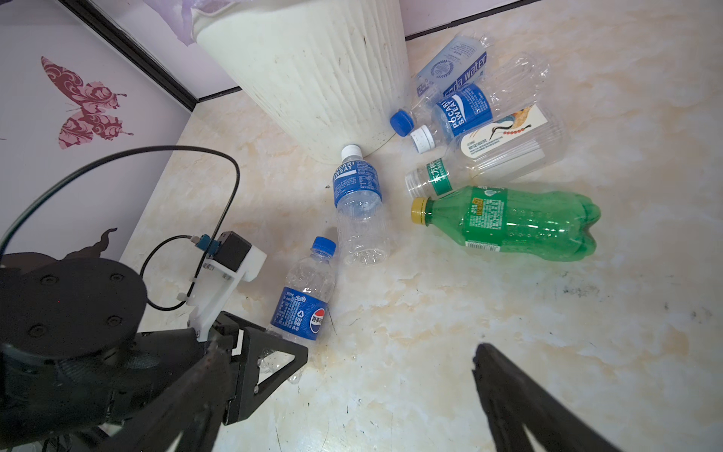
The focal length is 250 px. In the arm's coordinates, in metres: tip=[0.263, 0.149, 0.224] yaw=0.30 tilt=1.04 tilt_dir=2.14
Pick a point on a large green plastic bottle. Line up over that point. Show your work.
Large green plastic bottle: at (520, 223)
Spot straight below the gripper: (434, 364)
Offset right in the image ≈ 0.103 m
Offset up in the image ≈ 0.102 m
Image right, in the arm's axes = (cos(yaw), sin(yaw)) = (cos(0.30), sin(0.30)) = (0.955, 0.296)
Image up, in the arm's axes = (-sin(yaw), cos(yaw)) = (-0.296, 0.955)
Move = offset right * image right + offset up * image up = 0.103 * (0.955, 0.296) + 0.102 * (-0.296, 0.955) = (0.068, 0.128) m
Target = tip + move = (0.263, 0.149) + (0.068, 0.128) = (0.331, 0.277) m
Length of the move = sqrt(0.068^2 + 0.128^2) = 0.145 m
Lined up to begin with (within 0.02 m)? 0.145 >= 0.02, so no
